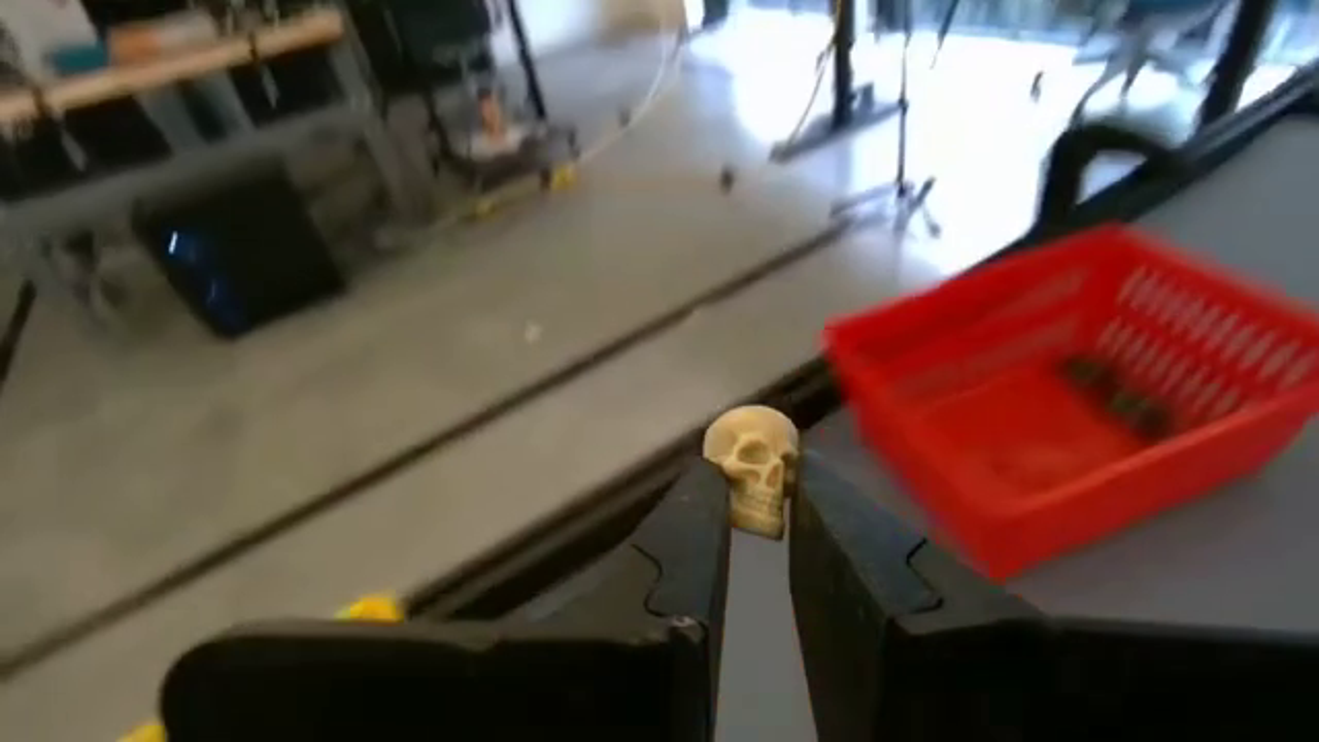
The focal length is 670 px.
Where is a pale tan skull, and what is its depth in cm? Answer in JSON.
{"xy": [751, 470], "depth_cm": 10.6}
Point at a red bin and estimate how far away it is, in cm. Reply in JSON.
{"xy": [1072, 394], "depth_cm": 29.6}
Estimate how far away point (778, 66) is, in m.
3.635
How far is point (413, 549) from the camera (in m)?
1.356
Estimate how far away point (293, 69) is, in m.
2.338
